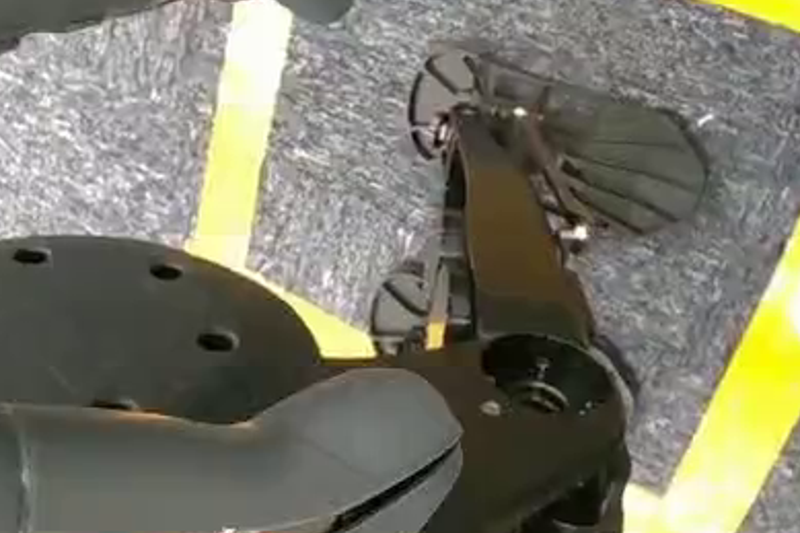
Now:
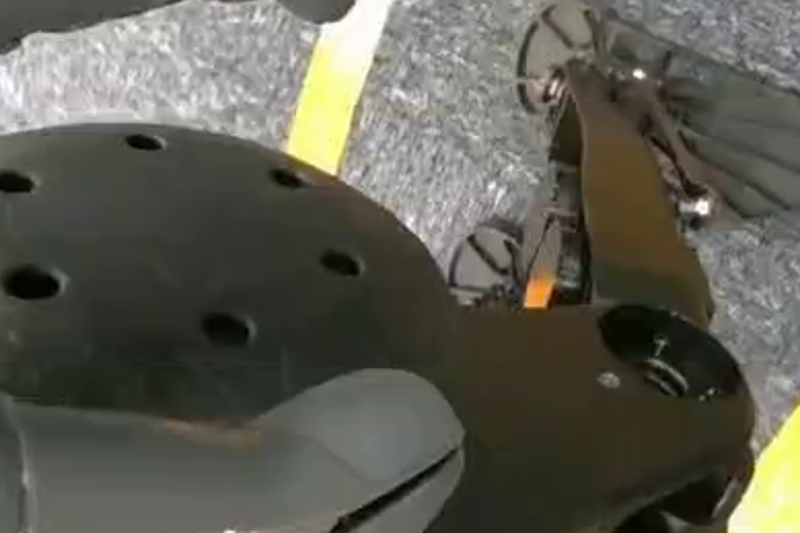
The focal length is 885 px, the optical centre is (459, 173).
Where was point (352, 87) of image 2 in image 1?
[256, 152]
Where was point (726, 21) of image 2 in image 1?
[596, 52]
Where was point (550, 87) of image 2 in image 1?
[439, 133]
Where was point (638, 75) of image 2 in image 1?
[519, 112]
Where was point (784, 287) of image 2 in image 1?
[683, 292]
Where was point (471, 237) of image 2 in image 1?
[387, 283]
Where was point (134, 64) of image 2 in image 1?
[36, 154]
